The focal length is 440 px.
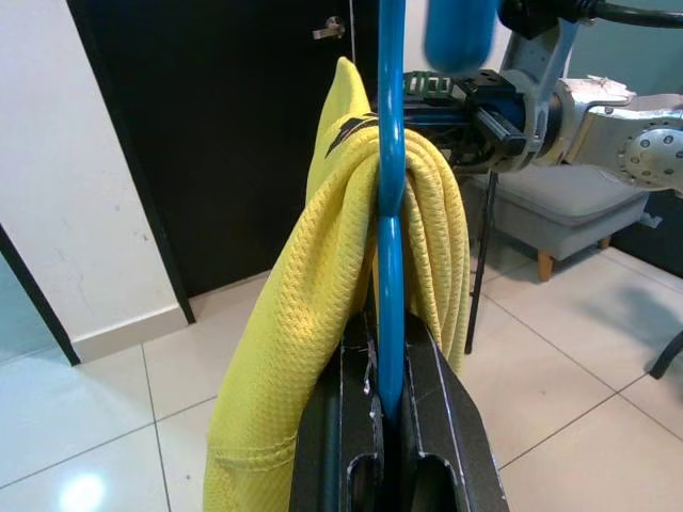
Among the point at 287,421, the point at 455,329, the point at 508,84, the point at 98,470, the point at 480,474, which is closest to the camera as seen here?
the point at 480,474

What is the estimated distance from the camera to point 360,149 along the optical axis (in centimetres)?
8.3

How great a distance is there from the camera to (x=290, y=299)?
79mm

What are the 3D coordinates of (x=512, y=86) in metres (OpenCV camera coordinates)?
(0.111, -0.110, 0.281)

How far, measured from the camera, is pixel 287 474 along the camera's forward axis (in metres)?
0.091

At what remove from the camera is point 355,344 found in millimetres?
81

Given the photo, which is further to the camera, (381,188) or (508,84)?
(508,84)

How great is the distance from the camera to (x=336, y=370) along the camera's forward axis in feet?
0.251

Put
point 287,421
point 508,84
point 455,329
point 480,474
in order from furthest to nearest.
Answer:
point 508,84
point 455,329
point 287,421
point 480,474

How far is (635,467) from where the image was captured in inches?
34.87

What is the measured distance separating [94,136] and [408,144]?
3.580 ft

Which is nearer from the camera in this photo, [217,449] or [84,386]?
[217,449]

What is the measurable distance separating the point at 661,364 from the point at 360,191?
1249 millimetres

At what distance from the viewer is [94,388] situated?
1.076 m

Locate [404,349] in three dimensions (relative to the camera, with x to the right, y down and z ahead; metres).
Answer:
(0.011, 0.017, 0.078)

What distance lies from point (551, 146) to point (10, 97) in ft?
3.441

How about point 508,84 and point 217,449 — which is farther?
point 508,84

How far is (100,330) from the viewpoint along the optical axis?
1133 millimetres

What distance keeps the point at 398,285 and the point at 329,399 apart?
0.022m

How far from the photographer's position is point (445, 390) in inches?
2.80

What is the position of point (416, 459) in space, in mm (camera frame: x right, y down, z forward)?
(11, 30, 62)

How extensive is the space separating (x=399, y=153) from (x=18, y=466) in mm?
1226
